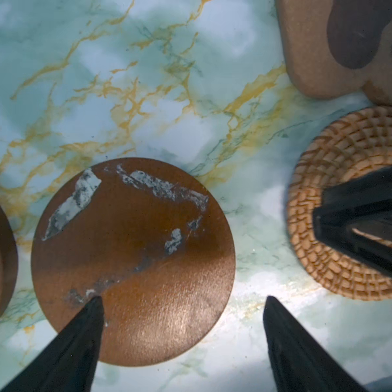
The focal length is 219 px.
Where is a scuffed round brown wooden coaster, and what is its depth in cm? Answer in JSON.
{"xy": [133, 261], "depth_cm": 11.7}
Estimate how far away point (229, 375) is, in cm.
13.9
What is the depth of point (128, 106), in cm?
12.1
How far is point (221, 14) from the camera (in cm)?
11.9
